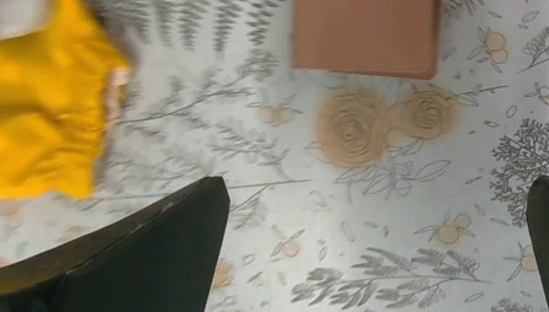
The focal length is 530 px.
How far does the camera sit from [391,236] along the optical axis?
29.1 centimetres

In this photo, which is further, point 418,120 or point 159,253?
point 418,120

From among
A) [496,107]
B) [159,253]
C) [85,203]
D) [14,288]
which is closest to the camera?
[14,288]

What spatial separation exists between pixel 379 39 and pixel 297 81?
5.9 cm

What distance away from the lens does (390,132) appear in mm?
281

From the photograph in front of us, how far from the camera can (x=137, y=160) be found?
326 millimetres

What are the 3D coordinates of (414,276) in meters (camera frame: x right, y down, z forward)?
(0.079, 0.068, 0.291)

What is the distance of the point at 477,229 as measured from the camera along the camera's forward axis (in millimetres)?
277

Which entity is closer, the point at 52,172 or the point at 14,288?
the point at 14,288

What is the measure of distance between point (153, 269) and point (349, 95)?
0.193 metres

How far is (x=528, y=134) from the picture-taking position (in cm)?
26.1

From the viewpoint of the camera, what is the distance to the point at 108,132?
1.065 feet

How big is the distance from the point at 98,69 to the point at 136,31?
33 millimetres

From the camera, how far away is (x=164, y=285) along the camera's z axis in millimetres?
115

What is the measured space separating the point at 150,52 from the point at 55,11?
5.1 centimetres

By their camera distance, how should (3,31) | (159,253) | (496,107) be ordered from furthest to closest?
(3,31) > (496,107) > (159,253)

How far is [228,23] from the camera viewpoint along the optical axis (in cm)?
29.7

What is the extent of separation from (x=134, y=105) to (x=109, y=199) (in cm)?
5.8

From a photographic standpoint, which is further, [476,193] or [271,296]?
[271,296]

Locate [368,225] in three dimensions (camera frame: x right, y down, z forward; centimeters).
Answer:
(5.3, 3.8, 29.4)

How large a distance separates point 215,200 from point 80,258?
0.053 meters

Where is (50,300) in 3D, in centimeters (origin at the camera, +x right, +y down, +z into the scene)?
(-2.9, 1.9, 8.0)

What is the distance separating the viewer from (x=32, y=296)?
0.077 meters
